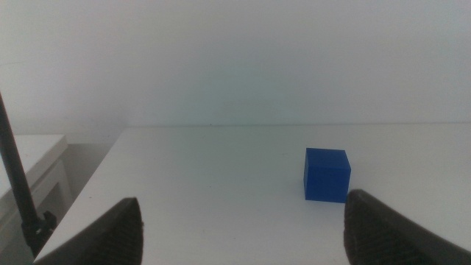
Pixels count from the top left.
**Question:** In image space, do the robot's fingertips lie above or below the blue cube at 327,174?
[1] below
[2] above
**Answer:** [1] below

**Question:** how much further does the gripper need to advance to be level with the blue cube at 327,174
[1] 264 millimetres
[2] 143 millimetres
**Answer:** [1] 264 millimetres

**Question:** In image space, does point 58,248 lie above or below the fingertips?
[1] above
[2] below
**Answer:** [2] below

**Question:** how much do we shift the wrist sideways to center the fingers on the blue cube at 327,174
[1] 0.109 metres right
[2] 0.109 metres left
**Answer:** [1] 0.109 metres right

